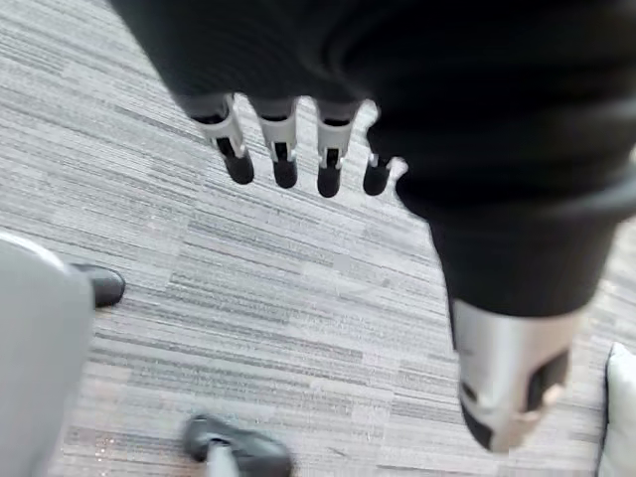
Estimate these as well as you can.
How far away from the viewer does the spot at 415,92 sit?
Close to 8.8 centimetres.
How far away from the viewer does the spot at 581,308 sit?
Close to 9.5 centimetres.
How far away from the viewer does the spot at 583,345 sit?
Close to 76.3 centimetres.
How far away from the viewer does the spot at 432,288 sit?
Close to 63.7 centimetres.
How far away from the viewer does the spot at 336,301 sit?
Close to 57.2 centimetres.
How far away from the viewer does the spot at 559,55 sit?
Close to 6.8 centimetres.
